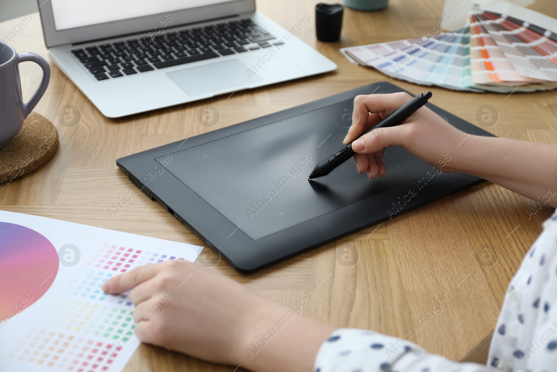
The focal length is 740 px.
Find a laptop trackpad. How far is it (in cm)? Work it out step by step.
Pixel: (213, 78)
Edges: (173, 80), (260, 77)
Size in the image = sqrt((260 - 173)^2 + (80 - 77)^2) = 87 px
Real size: about 10.7 cm
Depth = focal length * real size / size in the image = 740 * 10.7 / 87 = 91.0 cm
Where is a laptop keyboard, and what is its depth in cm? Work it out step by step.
Pixel: (172, 48)
Edges: (82, 63), (281, 41)
Size in the image = sqrt((281 - 82)^2 + (63 - 41)^2) = 200 px
Real size: about 25.7 cm
Depth = focal length * real size / size in the image = 740 * 25.7 / 200 = 95.1 cm
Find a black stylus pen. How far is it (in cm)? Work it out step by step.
Pixel: (382, 123)
Edges: (308, 178), (431, 92)
Size in the image = sqrt((431 - 308)^2 + (178 - 92)^2) = 150 px
Real size: about 14.7 cm
Depth = focal length * real size / size in the image = 740 * 14.7 / 150 = 72.5 cm
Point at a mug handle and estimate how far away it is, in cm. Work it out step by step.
Pixel: (43, 81)
Edges: (26, 116), (37, 54)
Size in the image = sqrt((37 - 26)^2 + (116 - 54)^2) = 63 px
Real size: about 6.6 cm
Depth = focal length * real size / size in the image = 740 * 6.6 / 63 = 77.5 cm
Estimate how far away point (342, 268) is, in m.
0.65
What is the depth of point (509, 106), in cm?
89.5
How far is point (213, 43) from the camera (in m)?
0.97
